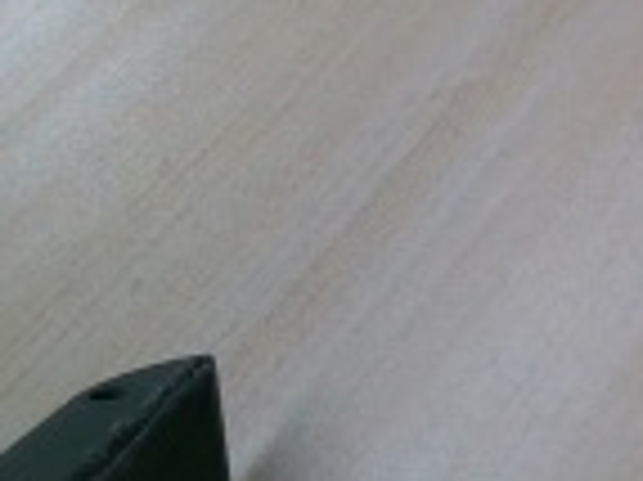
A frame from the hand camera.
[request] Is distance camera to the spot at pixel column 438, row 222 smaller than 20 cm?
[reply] yep
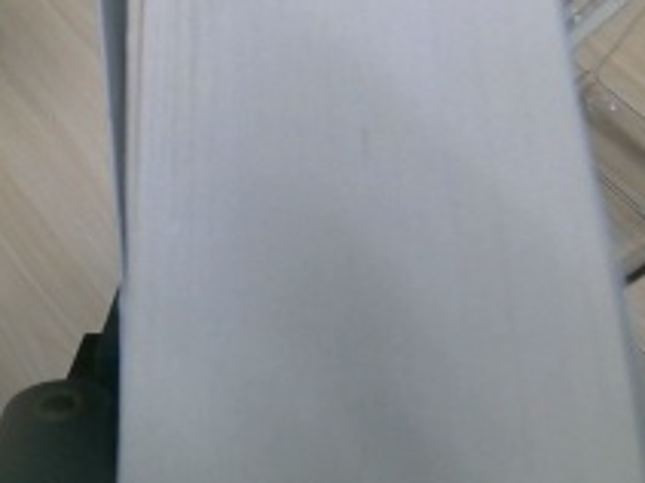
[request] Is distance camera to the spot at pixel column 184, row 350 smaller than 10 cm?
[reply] yep
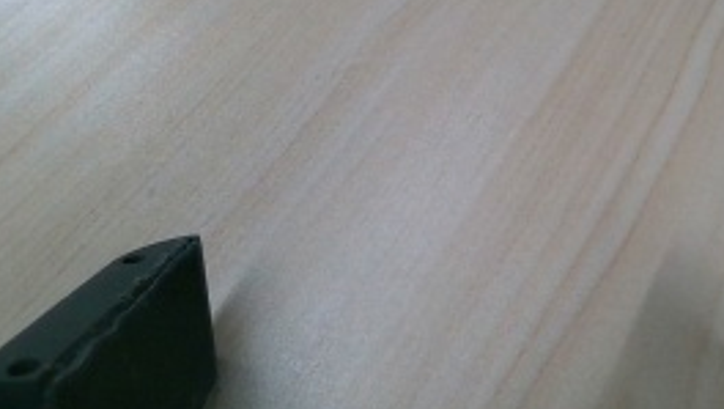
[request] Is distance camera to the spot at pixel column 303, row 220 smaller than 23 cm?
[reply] yep
